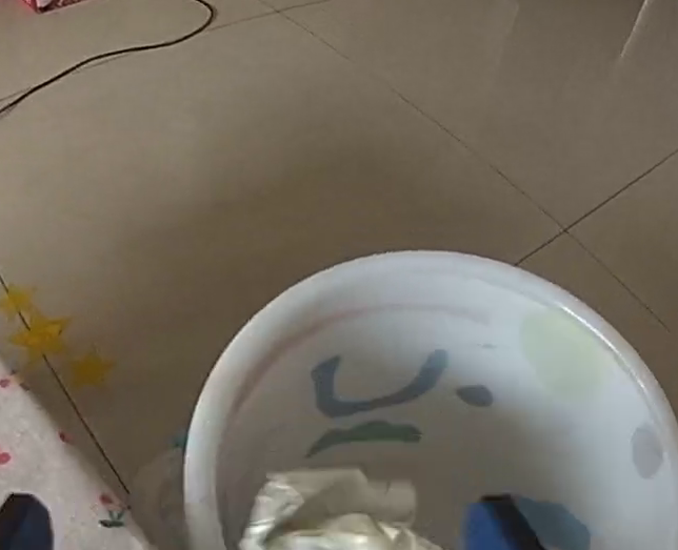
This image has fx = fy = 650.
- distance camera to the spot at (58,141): 0.734 m
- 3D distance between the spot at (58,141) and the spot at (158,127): 0.127 m
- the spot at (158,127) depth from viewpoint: 0.777 m
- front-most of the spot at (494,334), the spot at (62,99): the spot at (494,334)
